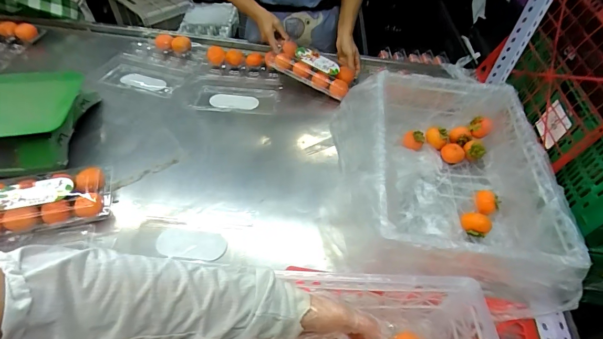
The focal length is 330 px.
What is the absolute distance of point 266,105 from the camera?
0.942 m

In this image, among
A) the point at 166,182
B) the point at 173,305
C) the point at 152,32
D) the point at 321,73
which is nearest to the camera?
the point at 173,305

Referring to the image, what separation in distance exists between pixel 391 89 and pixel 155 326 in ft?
2.352

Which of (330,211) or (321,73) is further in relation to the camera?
(321,73)

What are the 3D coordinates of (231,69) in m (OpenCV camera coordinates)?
(-0.213, -0.306, 1.014)

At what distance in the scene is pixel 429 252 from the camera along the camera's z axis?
1.718 feet

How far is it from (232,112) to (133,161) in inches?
11.38

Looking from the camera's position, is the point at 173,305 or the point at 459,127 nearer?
the point at 173,305

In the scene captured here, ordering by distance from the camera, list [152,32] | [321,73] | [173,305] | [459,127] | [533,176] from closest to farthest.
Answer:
1. [173,305]
2. [533,176]
3. [459,127]
4. [321,73]
5. [152,32]

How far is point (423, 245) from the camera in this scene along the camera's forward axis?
19.94 inches

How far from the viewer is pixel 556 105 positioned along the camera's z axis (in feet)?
2.634

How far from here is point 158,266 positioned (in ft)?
1.117

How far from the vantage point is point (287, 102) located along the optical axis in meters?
1.019

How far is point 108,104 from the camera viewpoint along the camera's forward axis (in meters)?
0.892

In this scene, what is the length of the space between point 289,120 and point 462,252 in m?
0.634

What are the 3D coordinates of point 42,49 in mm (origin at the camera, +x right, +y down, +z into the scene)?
(-821, -380, 1051)

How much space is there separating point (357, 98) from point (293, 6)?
433mm

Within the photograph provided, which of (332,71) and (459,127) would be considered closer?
(459,127)

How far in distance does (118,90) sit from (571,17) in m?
1.182

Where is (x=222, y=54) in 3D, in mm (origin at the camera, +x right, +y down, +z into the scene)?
(-243, -355, 1027)

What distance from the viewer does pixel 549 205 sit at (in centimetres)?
58.2

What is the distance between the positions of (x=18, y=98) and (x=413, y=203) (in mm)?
922

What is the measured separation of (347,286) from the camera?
1.524 ft
